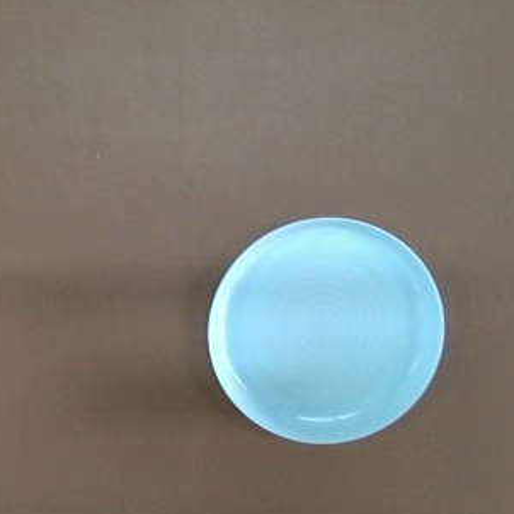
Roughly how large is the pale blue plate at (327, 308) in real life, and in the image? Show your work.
Physical size: about 18.4 cm
Opposite edges: (208, 331), (443, 331)
Apparent size = 443 - 208 = 235 px
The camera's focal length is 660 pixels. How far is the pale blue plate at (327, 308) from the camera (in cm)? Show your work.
Distance = focal length * physical size / apparent size = 660 * 18.4 / 235 = 51.7 cm
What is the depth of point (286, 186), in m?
0.515
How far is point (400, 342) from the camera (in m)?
0.532
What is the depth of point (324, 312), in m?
0.532
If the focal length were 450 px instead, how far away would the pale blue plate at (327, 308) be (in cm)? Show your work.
Distance = focal length * physical size / apparent size = 450 * 18.4 / 235 = 35.2 cm
